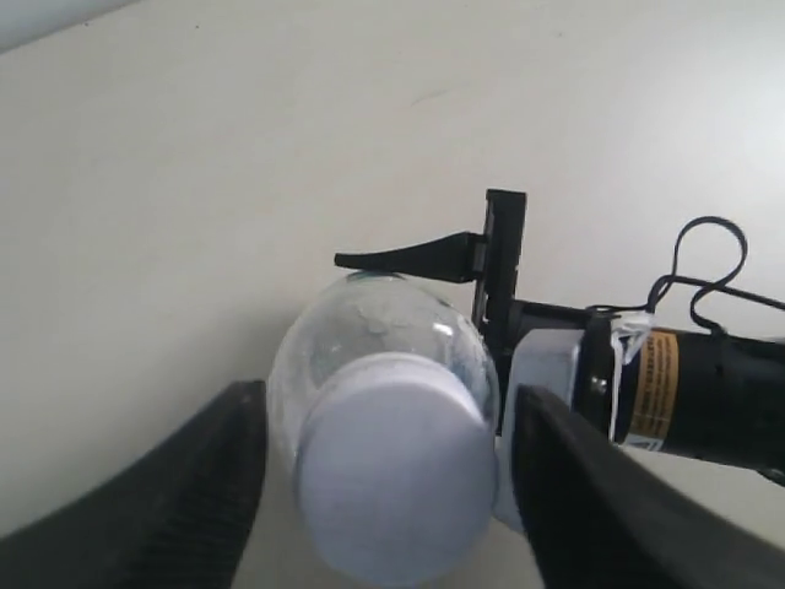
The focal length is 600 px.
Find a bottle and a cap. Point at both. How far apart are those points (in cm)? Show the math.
Bottle: pixel (383, 392), depth ~ 10.5 cm
Cap: pixel (396, 463), depth ~ 10.3 cm
Gap across the image ~ 1.2 cm
Depth gap = 10.5 - 10.3 = 0.2 cm
Distance = sqrt(gap across the image**2 + depth gap**2) = sqrt(1.2**2 + 0.2**2) = 1.2 cm
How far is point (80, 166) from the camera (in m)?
0.341
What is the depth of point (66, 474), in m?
0.296
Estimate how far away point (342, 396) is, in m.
0.105
